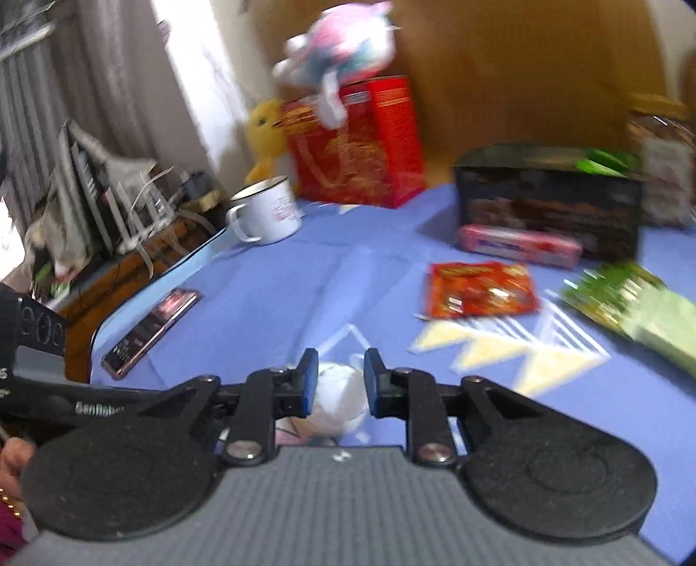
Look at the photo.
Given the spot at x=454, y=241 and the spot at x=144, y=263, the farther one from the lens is the spot at x=144, y=263.
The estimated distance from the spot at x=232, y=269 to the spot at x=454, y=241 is 303 mm.
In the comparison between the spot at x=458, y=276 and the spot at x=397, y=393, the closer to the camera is the spot at x=397, y=393.
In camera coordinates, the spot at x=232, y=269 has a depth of 448 mm.
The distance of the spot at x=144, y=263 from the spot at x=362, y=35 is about 649 mm.
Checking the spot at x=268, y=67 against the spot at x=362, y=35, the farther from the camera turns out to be the spot at x=268, y=67.
